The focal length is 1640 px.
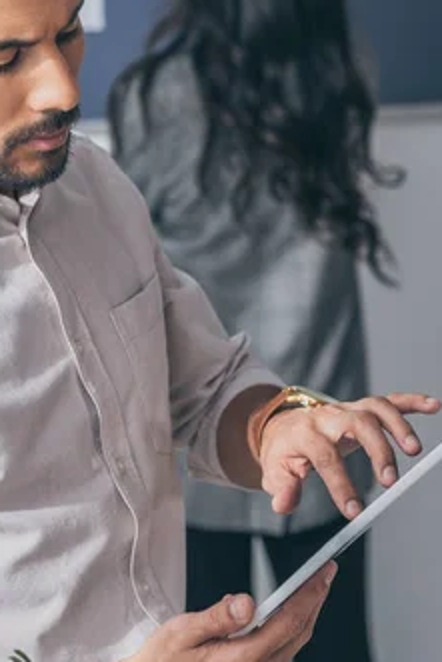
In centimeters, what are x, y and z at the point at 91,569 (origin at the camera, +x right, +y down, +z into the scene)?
(-10, 19, 132)

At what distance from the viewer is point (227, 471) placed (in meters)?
1.53

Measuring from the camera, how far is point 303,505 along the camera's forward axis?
243 centimetres

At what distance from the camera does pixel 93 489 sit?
4.37 ft

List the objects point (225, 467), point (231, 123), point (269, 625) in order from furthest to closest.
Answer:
1. point (231, 123)
2. point (225, 467)
3. point (269, 625)

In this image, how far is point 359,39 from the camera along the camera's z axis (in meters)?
2.74

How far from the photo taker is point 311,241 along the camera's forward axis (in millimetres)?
2442

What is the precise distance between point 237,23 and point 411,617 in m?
1.12

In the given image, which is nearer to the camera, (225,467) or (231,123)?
(225,467)

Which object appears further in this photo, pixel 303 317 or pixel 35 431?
pixel 303 317

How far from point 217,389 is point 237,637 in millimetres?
404

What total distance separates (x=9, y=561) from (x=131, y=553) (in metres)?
0.12

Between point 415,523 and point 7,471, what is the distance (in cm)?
170

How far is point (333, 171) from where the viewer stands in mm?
2504

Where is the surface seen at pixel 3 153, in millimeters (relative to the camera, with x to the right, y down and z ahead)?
(-166, -136, 1240)

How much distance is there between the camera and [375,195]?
9.11 feet

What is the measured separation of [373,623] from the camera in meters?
2.89

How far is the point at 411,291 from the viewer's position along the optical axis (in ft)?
9.26

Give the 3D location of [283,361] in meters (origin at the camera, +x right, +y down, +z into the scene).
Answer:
(0.09, 0.04, 2.42)

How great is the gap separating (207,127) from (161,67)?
0.41ft

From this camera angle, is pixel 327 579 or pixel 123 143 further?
pixel 123 143

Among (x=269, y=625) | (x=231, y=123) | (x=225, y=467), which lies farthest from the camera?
(x=231, y=123)

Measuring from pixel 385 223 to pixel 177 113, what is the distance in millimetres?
550
